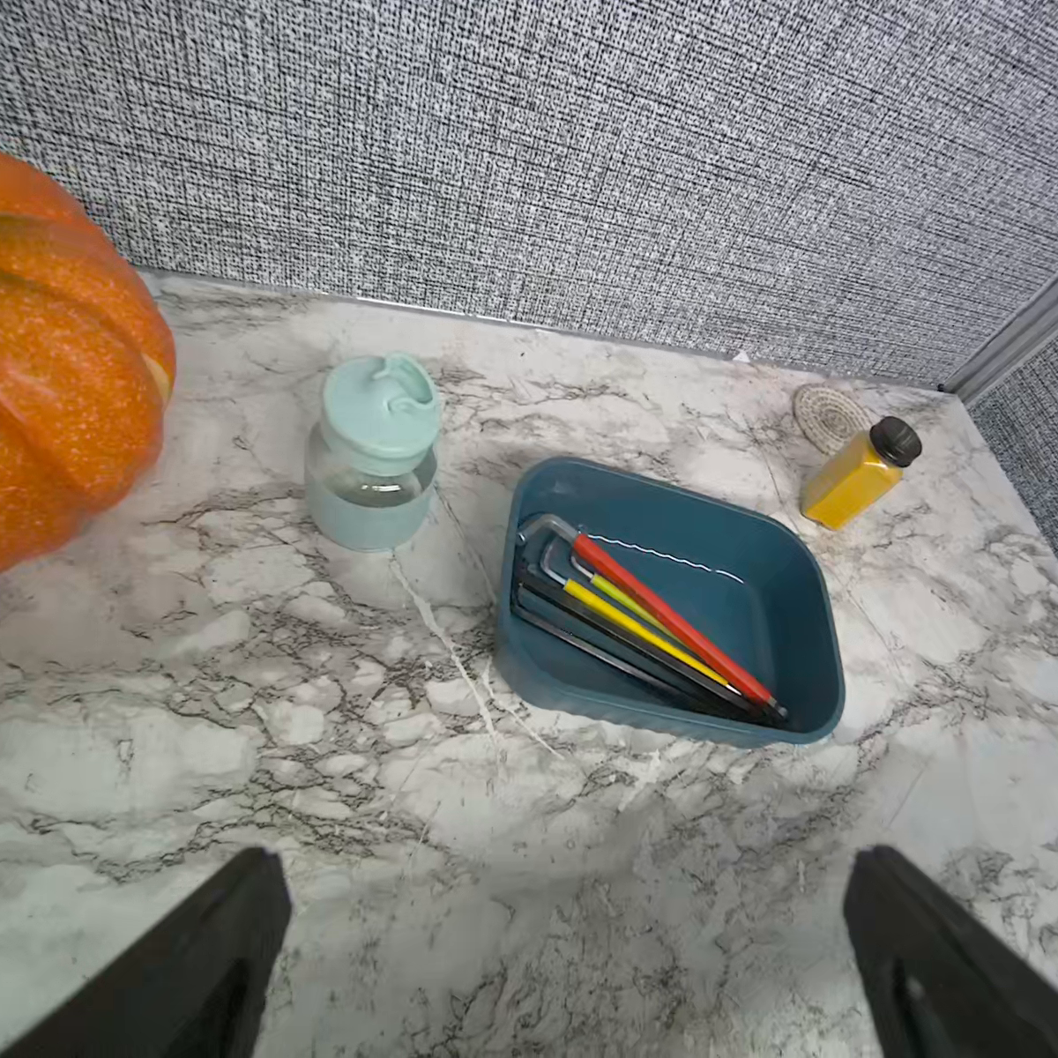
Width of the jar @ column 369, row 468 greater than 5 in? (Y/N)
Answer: N
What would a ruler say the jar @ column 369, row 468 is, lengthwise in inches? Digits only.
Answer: 4.5
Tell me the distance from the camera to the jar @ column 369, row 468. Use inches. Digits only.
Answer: 13.0
